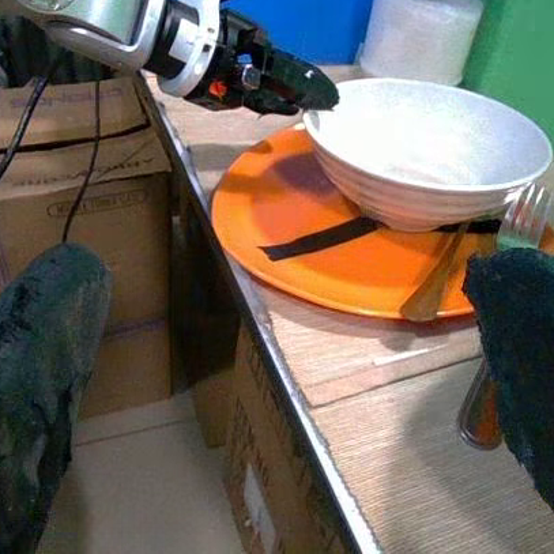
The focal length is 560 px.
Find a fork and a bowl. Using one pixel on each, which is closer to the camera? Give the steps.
Fork: at (522, 227), depth: about 34.0 cm
Bowl: at (429, 155), depth: about 41.5 cm
Depths: 34.0 < 41.5
Closer to the camera: fork
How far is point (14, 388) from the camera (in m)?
0.066
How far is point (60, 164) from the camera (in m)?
0.741
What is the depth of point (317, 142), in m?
0.345
